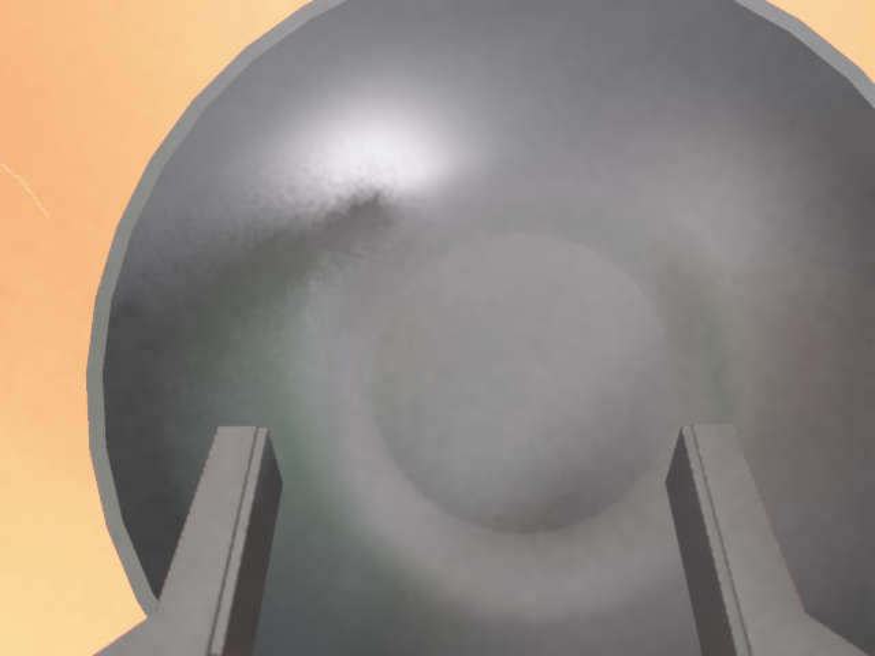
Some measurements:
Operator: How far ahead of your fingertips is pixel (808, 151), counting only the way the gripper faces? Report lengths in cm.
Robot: Looks like 5.8 cm.
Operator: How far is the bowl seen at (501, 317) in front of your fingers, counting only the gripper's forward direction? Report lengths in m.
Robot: About 0.053 m along the axis.
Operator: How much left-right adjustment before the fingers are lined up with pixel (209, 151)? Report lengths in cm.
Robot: Should be 4.9 cm to the left.
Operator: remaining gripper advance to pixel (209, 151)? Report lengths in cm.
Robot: About 5.6 cm along the axis.
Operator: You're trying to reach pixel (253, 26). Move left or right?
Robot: For pixel (253, 26), it's left.
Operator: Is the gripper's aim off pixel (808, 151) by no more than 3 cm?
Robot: nope
